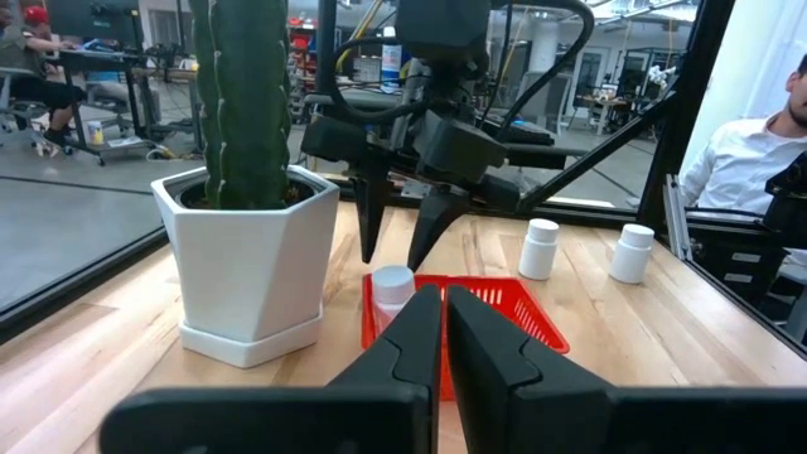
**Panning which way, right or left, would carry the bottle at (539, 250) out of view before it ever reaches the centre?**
Left.

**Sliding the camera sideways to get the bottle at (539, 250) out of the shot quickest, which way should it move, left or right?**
Left.

